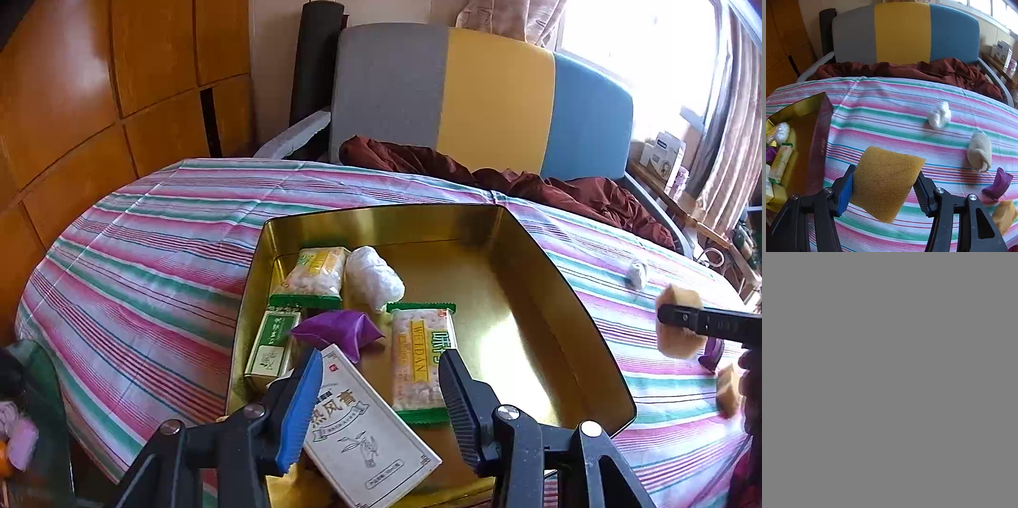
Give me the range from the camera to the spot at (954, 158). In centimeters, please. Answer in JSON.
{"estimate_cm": 19.7}
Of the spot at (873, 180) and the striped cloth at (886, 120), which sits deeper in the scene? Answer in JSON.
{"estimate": "striped cloth at (886, 120)"}
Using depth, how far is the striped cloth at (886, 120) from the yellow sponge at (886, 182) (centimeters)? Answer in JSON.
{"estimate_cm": 17.4}
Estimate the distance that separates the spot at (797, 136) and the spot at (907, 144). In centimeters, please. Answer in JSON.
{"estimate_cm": 27.9}
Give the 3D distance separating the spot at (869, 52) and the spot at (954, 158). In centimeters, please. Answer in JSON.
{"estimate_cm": 88.1}
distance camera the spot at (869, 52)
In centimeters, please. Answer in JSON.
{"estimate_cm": 76.2}
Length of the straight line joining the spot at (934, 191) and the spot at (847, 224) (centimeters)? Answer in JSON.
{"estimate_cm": 15.6}
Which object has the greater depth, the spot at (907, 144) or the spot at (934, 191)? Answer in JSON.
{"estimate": "spot at (907, 144)"}
